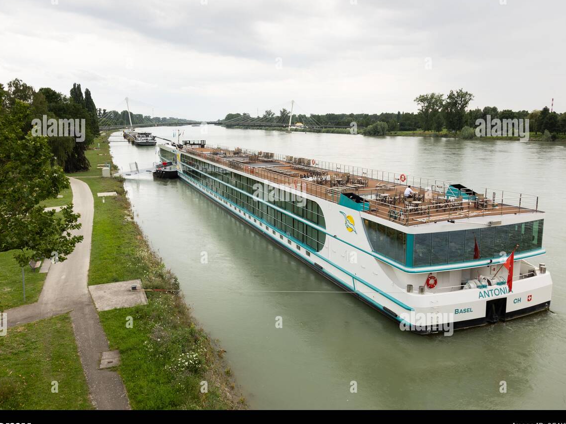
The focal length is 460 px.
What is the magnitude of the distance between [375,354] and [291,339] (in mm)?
3271

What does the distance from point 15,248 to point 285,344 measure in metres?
10.1

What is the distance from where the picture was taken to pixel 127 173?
61.6 metres

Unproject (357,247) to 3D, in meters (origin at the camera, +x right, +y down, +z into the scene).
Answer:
(3.25, 1.54, 19.82)

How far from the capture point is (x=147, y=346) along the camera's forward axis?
569 inches

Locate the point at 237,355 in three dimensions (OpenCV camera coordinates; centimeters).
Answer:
(-164, 523, 1659)

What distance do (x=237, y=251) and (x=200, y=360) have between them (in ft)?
50.0

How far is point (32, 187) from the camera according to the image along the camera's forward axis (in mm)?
11116

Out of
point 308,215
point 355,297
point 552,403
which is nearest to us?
point 552,403

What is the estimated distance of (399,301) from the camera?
17283 millimetres

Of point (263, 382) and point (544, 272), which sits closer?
point (263, 382)

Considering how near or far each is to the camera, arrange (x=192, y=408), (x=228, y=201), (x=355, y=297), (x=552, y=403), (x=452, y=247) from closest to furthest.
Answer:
(x=192, y=408) < (x=552, y=403) < (x=452, y=247) < (x=355, y=297) < (x=228, y=201)

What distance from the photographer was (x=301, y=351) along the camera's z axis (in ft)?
55.6

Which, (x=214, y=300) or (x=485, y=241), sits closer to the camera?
(x=485, y=241)

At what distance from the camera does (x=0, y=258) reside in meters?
23.8

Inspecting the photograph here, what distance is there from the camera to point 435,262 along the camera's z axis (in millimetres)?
17042

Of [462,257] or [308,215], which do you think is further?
[308,215]

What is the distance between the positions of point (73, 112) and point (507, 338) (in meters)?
56.1

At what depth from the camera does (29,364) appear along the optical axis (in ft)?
43.8

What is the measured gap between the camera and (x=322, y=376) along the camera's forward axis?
15.3 meters

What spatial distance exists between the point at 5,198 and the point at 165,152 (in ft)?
201

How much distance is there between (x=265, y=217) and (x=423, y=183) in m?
22.9

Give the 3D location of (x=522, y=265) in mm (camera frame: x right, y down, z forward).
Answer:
(10050, 2267, 19228)
